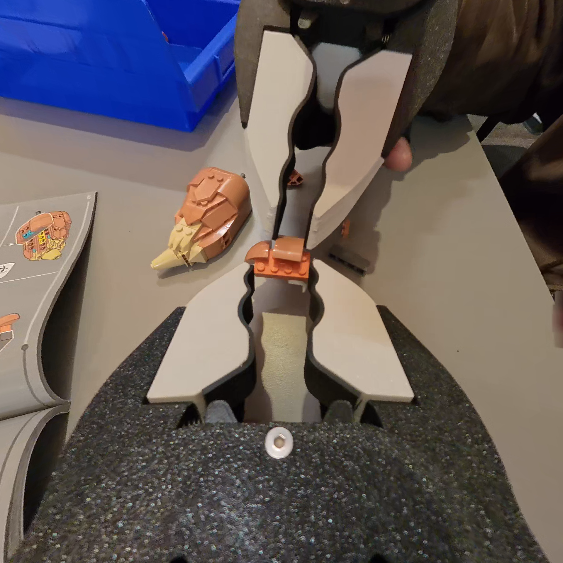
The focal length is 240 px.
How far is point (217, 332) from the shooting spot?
8.2 cm

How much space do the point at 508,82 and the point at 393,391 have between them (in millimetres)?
329

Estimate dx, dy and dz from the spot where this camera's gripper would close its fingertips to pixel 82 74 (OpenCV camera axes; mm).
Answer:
(-191, -190, 84)

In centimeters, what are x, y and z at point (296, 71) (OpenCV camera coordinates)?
(0.7, -9.7, 10.9)

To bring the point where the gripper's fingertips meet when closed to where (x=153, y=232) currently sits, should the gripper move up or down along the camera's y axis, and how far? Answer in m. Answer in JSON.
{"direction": "up", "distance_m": 0.033}

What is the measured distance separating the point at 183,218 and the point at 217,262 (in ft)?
0.133

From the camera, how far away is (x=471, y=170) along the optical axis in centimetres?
24.3

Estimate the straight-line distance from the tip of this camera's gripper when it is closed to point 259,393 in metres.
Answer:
0.080

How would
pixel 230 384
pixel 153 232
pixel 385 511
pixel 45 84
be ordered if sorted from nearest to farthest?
pixel 385 511 → pixel 230 384 → pixel 153 232 → pixel 45 84

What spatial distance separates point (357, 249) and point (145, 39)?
0.776 feet

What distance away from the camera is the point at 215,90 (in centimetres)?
28.0

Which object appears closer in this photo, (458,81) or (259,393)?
(259,393)

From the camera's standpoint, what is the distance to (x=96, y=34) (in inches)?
7.52

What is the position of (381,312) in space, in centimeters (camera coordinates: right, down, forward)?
(3.8, 1.2, 9.1)

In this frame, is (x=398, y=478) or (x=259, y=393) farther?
(x=259, y=393)

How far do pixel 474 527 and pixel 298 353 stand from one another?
12.1 centimetres

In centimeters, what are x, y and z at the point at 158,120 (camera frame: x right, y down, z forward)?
(-13.3, -17.5, 25.5)

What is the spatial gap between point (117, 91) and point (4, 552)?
334mm

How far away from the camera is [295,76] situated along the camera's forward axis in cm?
10.9

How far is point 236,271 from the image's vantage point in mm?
116

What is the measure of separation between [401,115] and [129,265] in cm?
20.0

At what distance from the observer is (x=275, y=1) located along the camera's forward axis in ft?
0.344

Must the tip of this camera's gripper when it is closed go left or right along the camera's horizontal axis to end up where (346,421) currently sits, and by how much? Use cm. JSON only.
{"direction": "right", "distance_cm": 1.6}

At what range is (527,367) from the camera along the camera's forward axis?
157mm

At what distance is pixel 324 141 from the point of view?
0.501ft

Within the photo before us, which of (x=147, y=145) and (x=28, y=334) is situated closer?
(x=28, y=334)

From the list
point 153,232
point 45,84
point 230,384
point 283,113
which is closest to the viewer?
point 230,384
